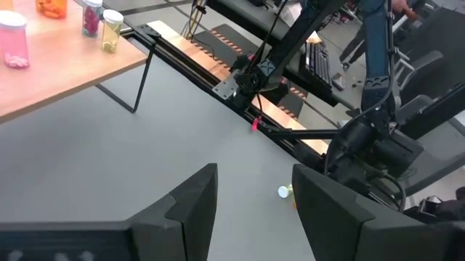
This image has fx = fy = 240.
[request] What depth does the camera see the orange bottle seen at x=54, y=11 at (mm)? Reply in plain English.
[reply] Relative to the camera, the orange bottle seen at x=54, y=11 sits at a depth of 366 millimeters.
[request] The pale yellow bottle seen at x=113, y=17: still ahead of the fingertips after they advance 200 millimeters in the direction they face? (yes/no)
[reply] yes
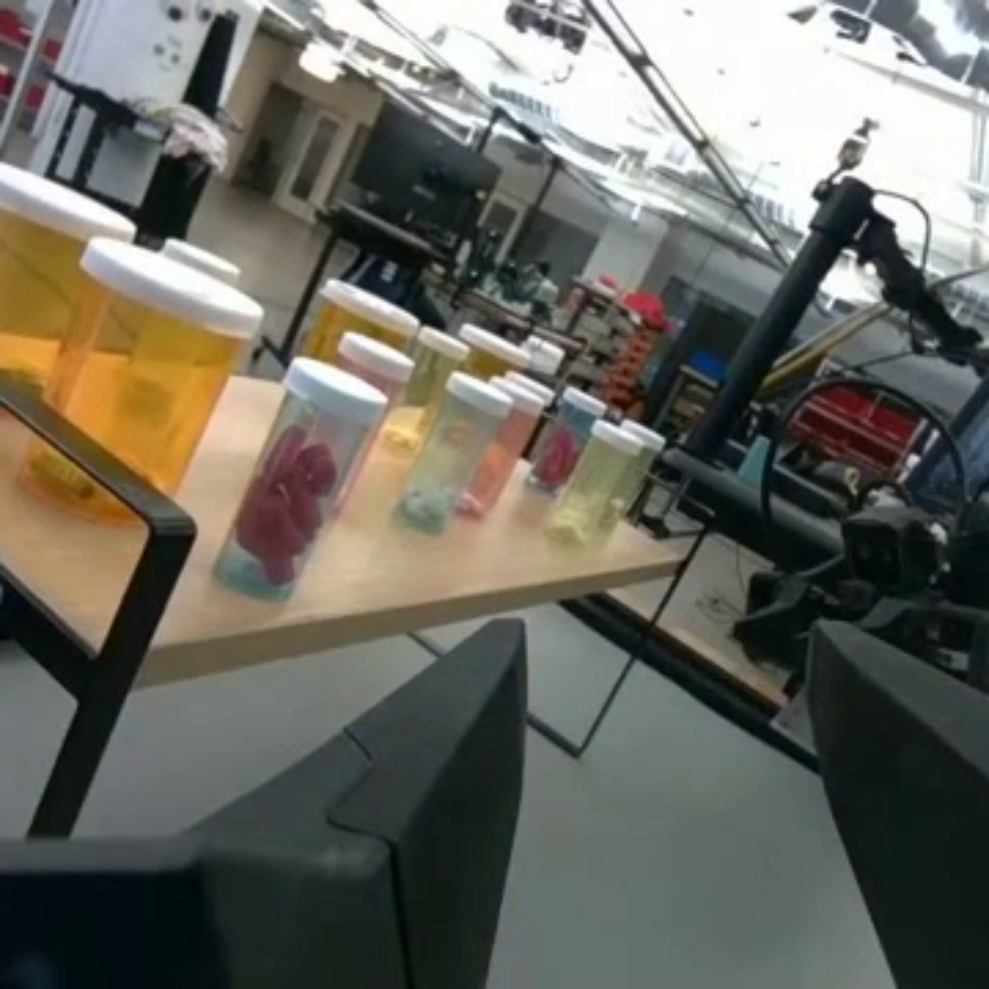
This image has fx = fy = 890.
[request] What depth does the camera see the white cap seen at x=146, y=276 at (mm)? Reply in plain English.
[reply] Relative to the camera, the white cap seen at x=146, y=276 sits at a depth of 224 millimeters.
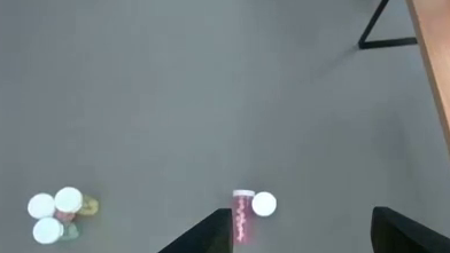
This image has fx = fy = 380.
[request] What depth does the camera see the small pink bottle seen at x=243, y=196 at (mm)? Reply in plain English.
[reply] Relative to the camera, the small pink bottle seen at x=243, y=196 sits at a depth of 453 millimeters.
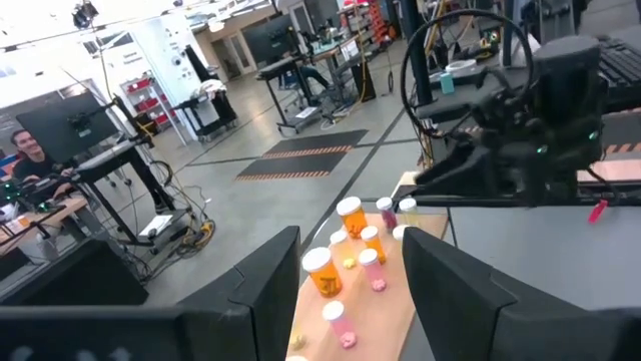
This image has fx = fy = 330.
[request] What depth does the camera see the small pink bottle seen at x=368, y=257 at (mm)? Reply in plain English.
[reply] Relative to the camera, the small pink bottle seen at x=368, y=257 sits at a depth of 455 millimeters.
